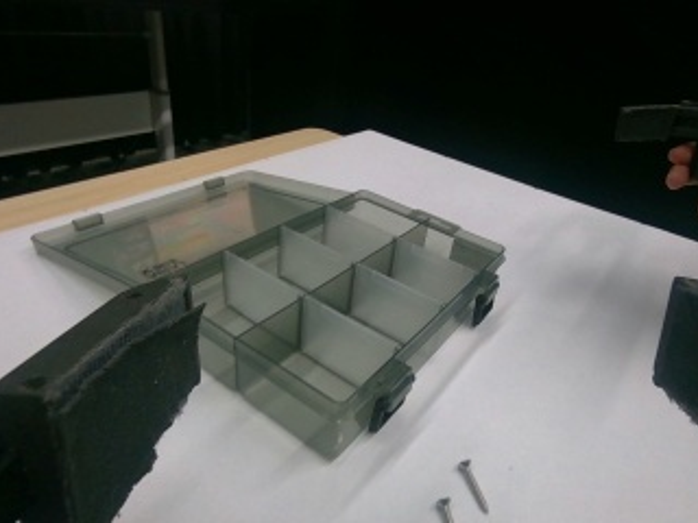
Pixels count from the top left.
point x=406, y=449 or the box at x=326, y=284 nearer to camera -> point x=406, y=449
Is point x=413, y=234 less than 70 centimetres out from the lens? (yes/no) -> yes
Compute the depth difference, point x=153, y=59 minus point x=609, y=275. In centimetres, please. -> 139.8
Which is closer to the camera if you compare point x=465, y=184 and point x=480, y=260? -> point x=480, y=260
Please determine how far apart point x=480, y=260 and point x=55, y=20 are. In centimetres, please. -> 184.9
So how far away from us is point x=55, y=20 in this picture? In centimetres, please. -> 163.2
